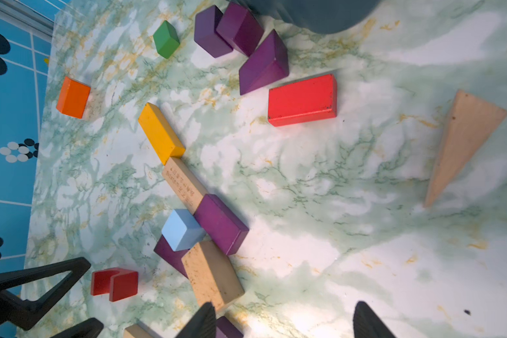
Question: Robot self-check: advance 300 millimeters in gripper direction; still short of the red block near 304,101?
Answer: No.

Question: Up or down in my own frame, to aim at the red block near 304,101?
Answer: Up.

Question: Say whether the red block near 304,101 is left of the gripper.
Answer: No.

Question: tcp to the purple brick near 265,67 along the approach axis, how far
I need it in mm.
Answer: 162 millimeters.

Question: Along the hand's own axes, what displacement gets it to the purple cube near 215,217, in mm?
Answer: 64 millimeters to the left, 32 millimeters down, 119 millimeters forward.

